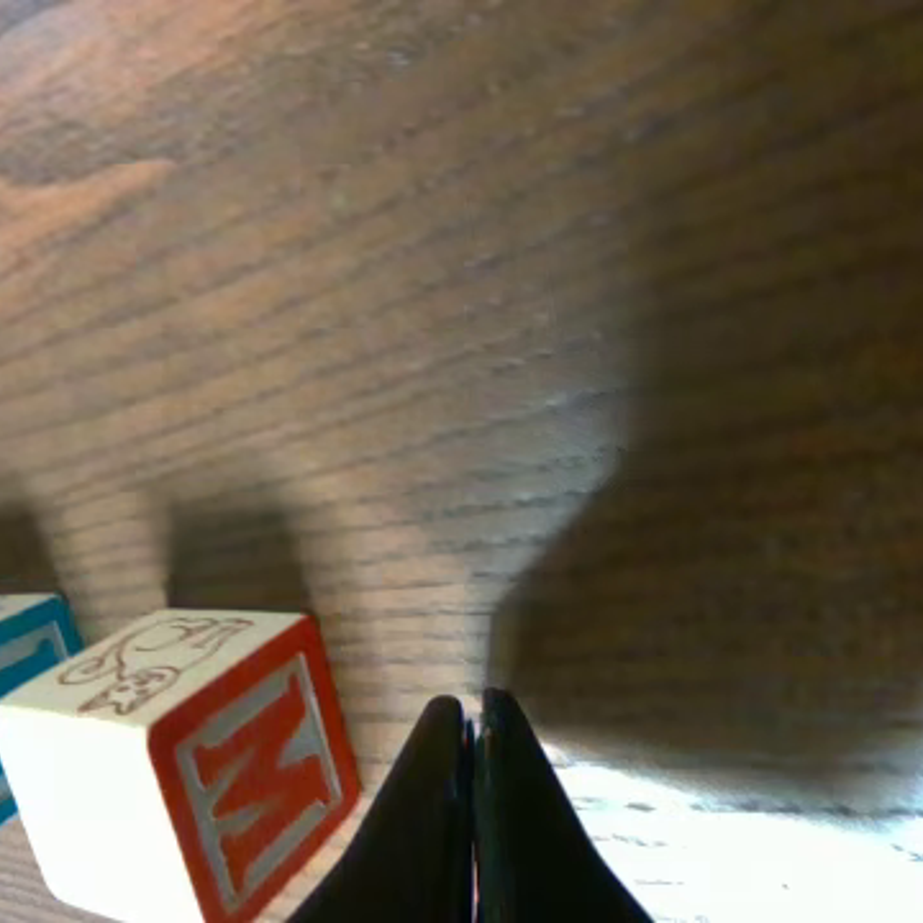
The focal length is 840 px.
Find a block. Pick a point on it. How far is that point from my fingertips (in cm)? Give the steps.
Where the fingertips would meet: at (454, 763), depth ≈ 9.5 cm
Block: at (170, 742), depth ≈ 9.1 cm
Forward = object depth - fingertip depth = 9.1 - 9.5 = -0.4 cm
Right of the fingertips ≈ -3.1 cm
Down from the fingertips ≈ -0.3 cm
Straight-line distance = √(forward² + right² + down²) = √((-0.4)² + (-3.1)² + (-0.3)²) = 3.1 cm
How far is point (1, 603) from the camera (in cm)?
14.0
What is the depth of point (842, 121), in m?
0.07
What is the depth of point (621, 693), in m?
0.09
